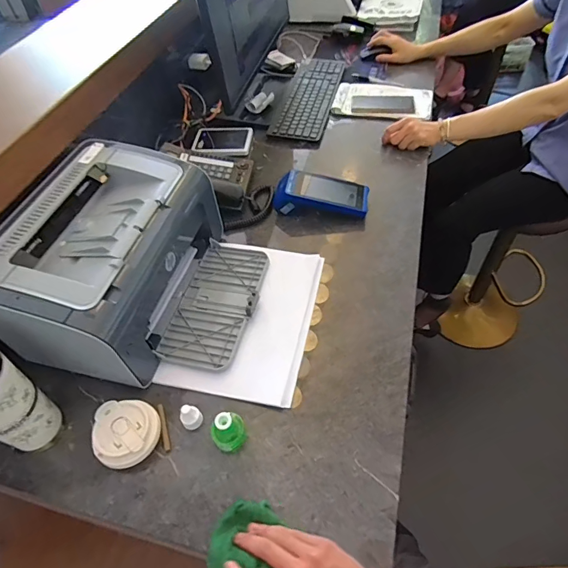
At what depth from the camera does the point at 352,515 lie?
492 mm

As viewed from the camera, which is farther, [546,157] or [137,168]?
[546,157]

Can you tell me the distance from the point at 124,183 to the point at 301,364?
0.408 metres

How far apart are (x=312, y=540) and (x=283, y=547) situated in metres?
0.031

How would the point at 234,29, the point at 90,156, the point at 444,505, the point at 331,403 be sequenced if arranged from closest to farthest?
the point at 331,403 → the point at 90,156 → the point at 234,29 → the point at 444,505

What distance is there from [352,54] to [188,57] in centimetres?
49.6

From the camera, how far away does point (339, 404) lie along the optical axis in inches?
22.78

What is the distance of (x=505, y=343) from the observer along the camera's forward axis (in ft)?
5.308

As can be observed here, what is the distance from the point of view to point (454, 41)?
3.715 ft

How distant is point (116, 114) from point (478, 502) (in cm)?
184.0

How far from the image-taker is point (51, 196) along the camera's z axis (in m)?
0.618

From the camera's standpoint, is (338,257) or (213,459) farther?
(338,257)

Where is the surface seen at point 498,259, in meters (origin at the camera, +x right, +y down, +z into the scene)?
(0.748, -0.085, 1.419)

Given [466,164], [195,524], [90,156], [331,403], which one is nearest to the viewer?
[195,524]

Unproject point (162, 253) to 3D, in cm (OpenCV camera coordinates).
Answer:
(-18.5, -4.7, 61.7)

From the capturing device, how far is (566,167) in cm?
102.9

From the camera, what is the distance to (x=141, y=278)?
22.56 inches

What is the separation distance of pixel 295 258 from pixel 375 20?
3.359ft

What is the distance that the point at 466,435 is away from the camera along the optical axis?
168.0cm

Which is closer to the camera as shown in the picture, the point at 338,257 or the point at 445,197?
the point at 338,257

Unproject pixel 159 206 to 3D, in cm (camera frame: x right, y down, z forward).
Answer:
(-19.1, -11.9, 62.8)

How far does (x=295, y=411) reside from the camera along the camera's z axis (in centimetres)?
57.4

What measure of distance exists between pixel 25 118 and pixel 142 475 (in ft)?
2.715
